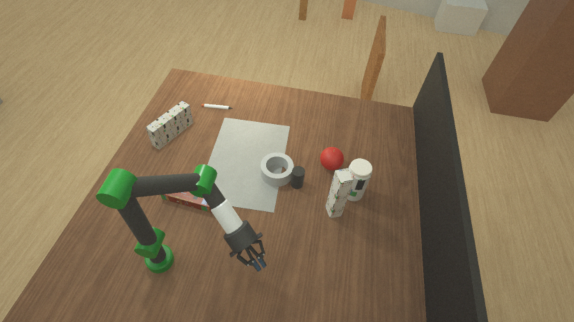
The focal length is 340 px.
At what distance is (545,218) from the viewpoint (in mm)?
2044

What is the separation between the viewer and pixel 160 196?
1112 mm

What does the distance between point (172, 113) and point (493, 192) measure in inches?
77.01

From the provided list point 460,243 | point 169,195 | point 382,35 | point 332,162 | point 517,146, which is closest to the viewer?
point 460,243

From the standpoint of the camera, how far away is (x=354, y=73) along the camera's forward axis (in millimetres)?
2825

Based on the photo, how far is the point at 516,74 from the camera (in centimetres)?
234.1

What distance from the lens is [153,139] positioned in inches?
47.26

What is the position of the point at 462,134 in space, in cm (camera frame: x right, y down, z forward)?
(124.1, -18.6, 244.4)

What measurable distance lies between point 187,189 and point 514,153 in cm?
236.9

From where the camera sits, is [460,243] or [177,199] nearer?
[460,243]

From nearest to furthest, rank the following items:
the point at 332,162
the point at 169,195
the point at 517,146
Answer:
the point at 169,195 → the point at 332,162 → the point at 517,146

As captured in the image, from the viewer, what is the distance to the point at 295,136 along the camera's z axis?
4.305 feet

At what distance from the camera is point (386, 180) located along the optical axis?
1203 millimetres

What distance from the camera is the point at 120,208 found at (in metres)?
0.686

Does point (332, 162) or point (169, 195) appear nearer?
point (169, 195)

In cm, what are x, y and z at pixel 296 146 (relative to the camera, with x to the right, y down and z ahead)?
(3.5, -5.6, 128.1)

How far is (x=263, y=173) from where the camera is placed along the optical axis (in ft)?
3.730

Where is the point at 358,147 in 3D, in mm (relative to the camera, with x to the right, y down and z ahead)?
(269, -51, 1294)

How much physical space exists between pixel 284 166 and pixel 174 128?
42.9cm

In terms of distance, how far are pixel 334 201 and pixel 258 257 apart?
0.945 ft

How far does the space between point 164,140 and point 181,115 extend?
0.111 m

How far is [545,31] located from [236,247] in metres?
2.339
